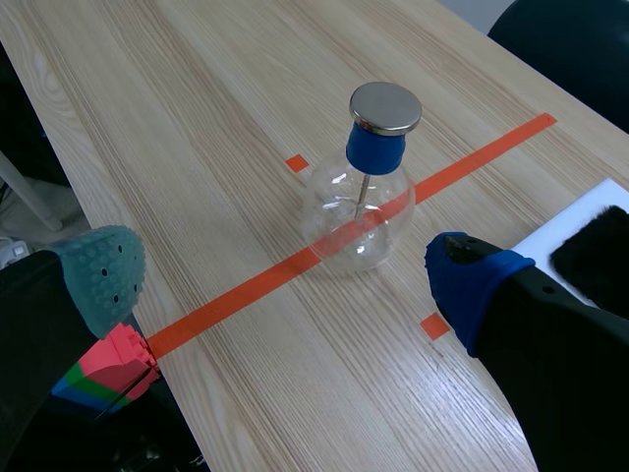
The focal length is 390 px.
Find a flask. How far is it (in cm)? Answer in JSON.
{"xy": [359, 199], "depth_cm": 28.3}
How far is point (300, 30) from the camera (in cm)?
54.1
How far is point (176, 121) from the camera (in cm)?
43.2
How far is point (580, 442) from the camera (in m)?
0.067
